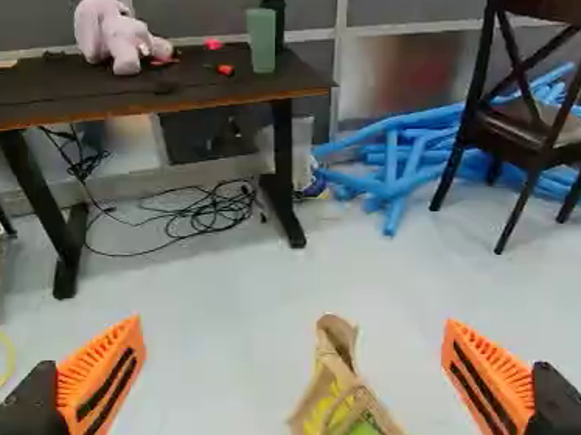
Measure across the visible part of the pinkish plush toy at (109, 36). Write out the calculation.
Physical size ≈ 25.9 cm
Edges: (77, 8), (140, 62)
Size in pixels = sqrt((140 - 77)^2 + (62 - 8)^2) = 83 px
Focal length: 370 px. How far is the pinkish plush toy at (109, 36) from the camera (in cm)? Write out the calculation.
Depth = focal length * physical size / size in pixels = 370 * 25.9 / 83 = 115.5 cm
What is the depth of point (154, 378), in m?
1.100
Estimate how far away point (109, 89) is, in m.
1.073
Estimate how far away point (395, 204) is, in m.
1.655
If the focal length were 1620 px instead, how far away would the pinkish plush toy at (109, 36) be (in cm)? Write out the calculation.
Depth = focal length * physical size / size in pixels = 1620 * 25.9 / 83 = 505.5 cm
